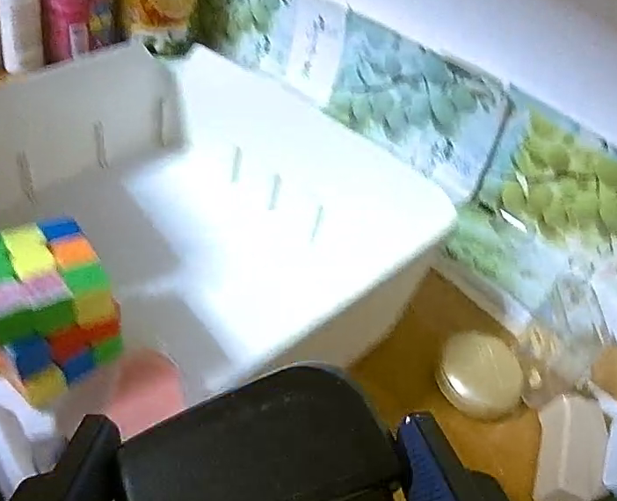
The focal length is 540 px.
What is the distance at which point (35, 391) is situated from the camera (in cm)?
20.7

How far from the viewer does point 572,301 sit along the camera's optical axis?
26.9cm

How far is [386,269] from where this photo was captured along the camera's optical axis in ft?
0.71

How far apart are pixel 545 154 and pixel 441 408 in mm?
201

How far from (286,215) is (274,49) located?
23.4 centimetres

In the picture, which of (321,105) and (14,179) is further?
(321,105)

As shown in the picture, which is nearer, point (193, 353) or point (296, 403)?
point (296, 403)

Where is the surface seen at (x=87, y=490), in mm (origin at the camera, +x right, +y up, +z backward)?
(-40, -44, -87)

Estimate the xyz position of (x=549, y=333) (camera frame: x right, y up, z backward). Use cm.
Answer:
(13.1, -4.3, -27.3)

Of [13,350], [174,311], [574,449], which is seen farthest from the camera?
[174,311]

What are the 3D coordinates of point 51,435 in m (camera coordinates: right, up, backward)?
(-0.110, -0.079, -0.206)

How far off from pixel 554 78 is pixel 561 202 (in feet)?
0.30

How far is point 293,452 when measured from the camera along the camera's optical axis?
0.341 feet

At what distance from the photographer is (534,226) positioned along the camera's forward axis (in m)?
0.39

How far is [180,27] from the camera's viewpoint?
0.51 meters

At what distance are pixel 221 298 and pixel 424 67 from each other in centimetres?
23.7

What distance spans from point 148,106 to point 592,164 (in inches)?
12.33

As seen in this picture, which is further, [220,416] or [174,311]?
[174,311]

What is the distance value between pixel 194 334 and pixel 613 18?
319 mm

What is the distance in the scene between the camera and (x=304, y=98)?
1.638ft

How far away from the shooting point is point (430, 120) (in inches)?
16.47

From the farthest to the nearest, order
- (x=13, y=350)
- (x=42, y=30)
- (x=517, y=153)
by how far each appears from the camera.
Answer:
1. (x=42, y=30)
2. (x=517, y=153)
3. (x=13, y=350)

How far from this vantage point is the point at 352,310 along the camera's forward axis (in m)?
0.21
